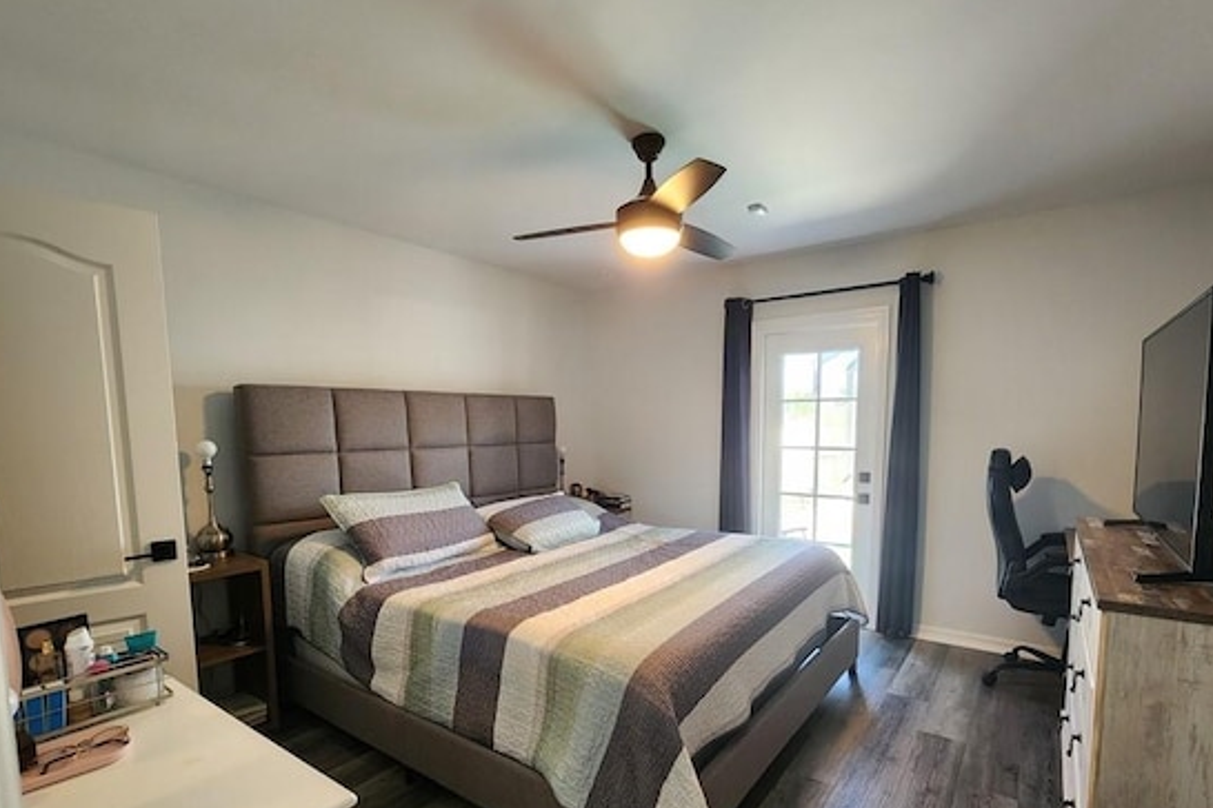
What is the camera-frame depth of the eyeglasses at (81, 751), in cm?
114.4
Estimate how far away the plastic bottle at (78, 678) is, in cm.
129.1
